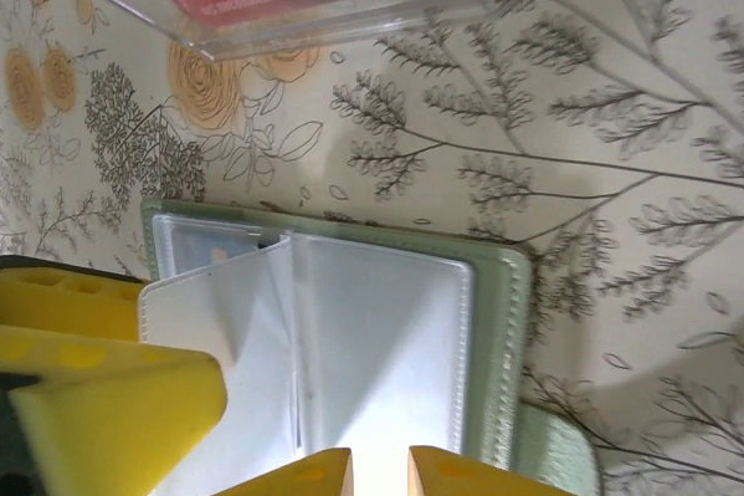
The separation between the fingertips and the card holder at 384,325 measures 2.2 in.
